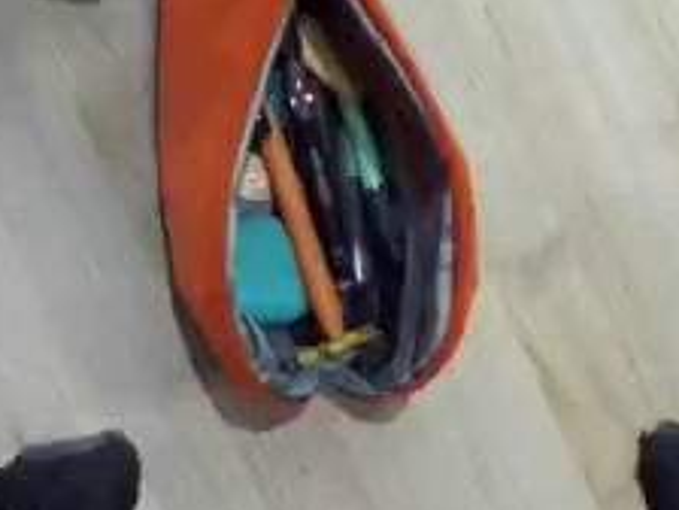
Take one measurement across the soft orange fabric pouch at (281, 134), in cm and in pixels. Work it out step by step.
Actual size ~ 10.9 cm
Opposite edges: (155, 148), (442, 117)
Size in pixels = sqrt((442 - 155)**2 + (148 - 117)**2) = 289 px
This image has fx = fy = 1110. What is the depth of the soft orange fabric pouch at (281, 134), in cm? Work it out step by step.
Depth = focal length * actual size / size in pixels = 1110 * 10.9 / 289 = 41.9 cm
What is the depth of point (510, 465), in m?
0.488
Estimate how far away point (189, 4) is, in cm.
42.4
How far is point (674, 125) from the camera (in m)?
0.539
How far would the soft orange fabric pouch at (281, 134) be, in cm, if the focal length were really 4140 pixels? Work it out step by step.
Depth = focal length * actual size / size in pixels = 4140 * 10.9 / 289 = 156.1 cm
